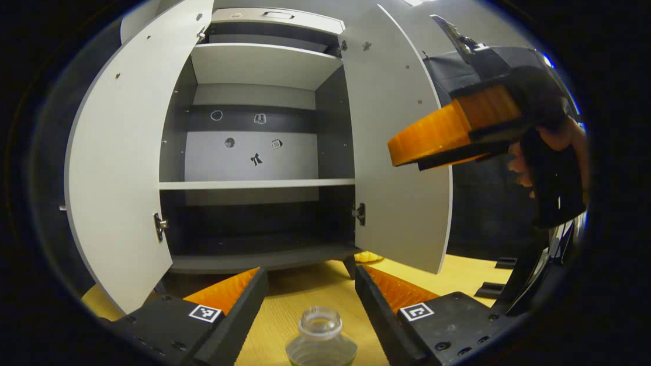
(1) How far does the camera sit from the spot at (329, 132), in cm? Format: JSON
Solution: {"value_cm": 62.7}
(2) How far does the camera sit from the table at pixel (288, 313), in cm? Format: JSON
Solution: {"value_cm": 34.1}
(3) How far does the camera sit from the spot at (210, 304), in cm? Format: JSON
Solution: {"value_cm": 7.1}
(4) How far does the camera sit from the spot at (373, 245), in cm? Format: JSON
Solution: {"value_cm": 41.7}
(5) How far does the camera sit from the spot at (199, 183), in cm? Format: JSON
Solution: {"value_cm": 30.7}
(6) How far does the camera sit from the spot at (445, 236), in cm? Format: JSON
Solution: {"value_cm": 25.6}
